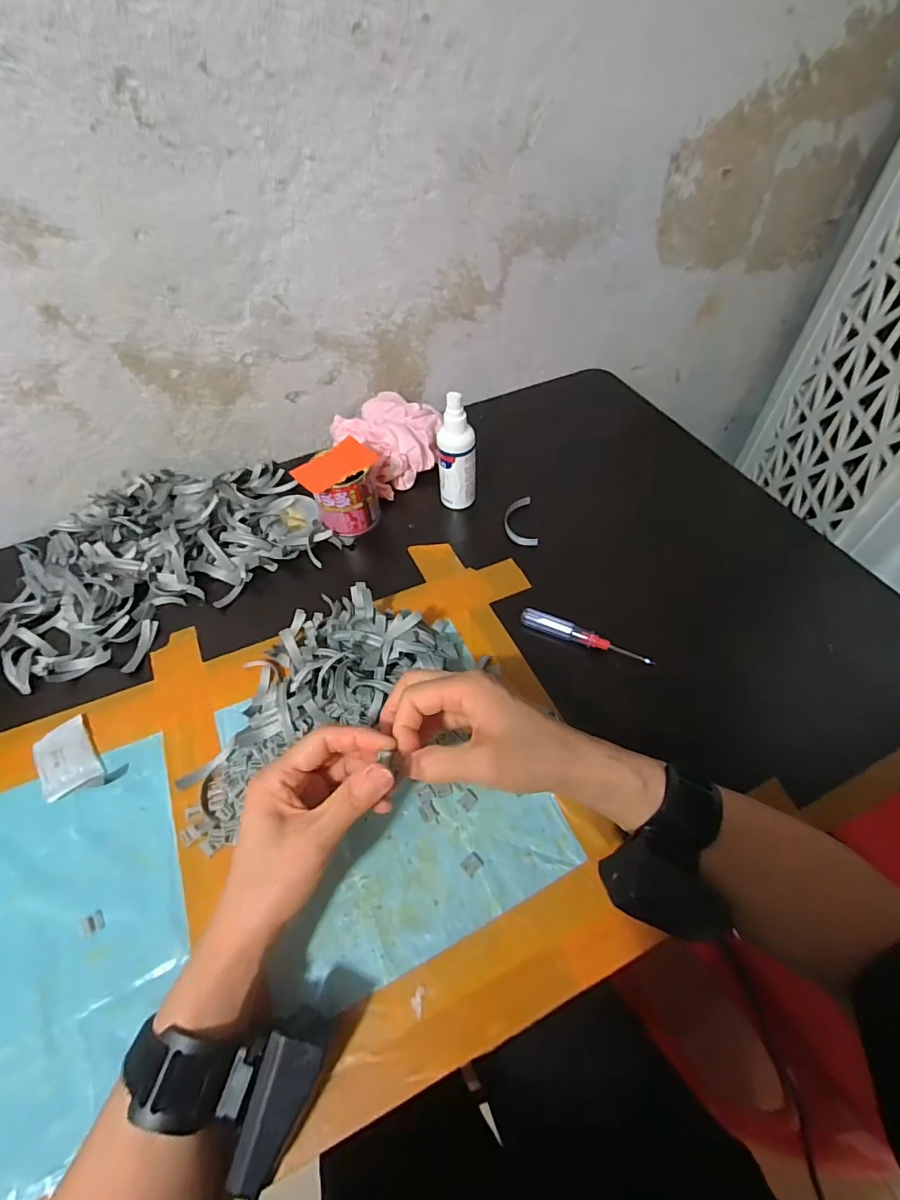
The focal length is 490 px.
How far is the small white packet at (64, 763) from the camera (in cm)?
39.7
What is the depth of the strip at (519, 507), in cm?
54.5
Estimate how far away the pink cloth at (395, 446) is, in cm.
59.2
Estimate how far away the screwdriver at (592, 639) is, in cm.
44.4
